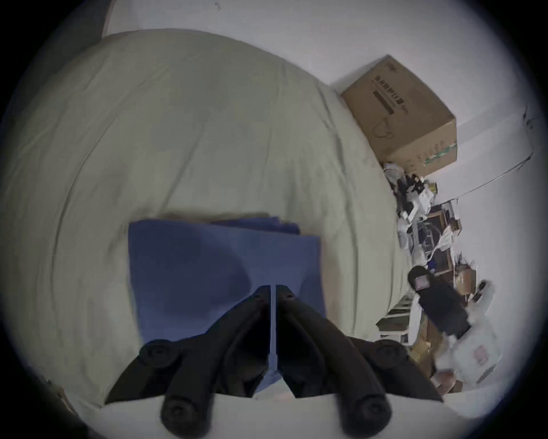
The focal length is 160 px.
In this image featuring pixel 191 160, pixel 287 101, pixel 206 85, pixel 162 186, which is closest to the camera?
pixel 162 186

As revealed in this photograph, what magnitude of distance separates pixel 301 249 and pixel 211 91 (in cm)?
33.6

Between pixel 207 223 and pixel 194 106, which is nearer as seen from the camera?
pixel 207 223

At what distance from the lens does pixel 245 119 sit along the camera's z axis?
0.844 feet

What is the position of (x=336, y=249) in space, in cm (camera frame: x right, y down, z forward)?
(11.0, 5.1, 27.2)

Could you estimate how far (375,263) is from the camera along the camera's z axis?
0.34 meters

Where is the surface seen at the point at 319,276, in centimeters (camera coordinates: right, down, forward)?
(6.5, 8.2, 22.0)

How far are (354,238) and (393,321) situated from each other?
90.4 cm

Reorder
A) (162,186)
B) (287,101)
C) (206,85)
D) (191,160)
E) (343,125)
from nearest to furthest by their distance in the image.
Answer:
(162,186)
(191,160)
(206,85)
(287,101)
(343,125)

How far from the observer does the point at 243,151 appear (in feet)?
0.76

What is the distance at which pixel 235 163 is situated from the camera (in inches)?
8.53

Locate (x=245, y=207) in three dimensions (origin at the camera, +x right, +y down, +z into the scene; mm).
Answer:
(-37, -17, 205)

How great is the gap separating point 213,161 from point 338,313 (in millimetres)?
304

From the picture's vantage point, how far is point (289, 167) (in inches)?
10.79

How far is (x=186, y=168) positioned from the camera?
0.579 ft

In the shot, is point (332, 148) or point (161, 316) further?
point (332, 148)

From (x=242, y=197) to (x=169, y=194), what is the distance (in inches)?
3.57

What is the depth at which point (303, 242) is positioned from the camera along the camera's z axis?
0.22m

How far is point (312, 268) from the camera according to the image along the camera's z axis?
21.8 cm

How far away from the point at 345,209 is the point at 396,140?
620 millimetres

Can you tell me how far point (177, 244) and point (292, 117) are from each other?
374 millimetres

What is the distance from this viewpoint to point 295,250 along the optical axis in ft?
0.69

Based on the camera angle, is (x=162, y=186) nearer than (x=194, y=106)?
Yes
